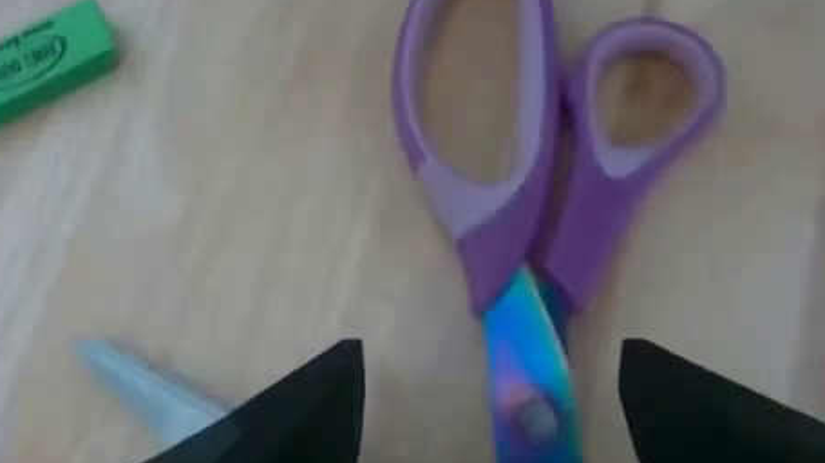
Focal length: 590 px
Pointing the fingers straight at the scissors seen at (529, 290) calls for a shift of 1 cm to the right and 1 cm up.
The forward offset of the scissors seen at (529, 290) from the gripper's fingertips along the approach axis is 1 cm.
